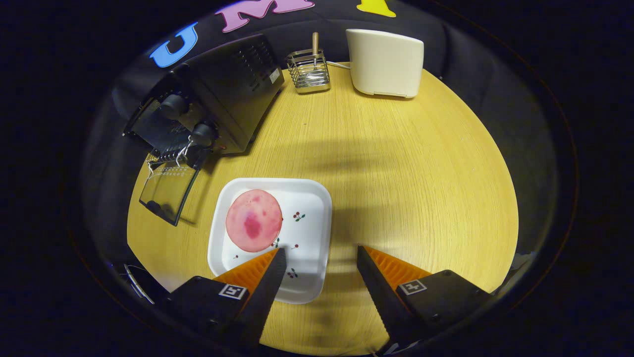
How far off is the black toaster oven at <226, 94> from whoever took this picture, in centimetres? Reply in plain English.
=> Relative to the camera, the black toaster oven at <226, 94> sits at a depth of 14.7 cm.
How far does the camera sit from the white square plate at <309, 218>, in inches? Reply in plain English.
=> From the viewpoint of this photo, the white square plate at <309, 218> is 6.9 in away.
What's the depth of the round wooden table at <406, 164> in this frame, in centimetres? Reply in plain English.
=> The round wooden table at <406, 164> lies at roughly 18.3 cm from the camera.
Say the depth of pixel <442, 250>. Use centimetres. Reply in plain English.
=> In this image, the depth of pixel <442, 250> is roughly 13.2 cm.
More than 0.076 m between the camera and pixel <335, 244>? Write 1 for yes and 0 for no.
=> 1
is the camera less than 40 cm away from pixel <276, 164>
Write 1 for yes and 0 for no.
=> 1
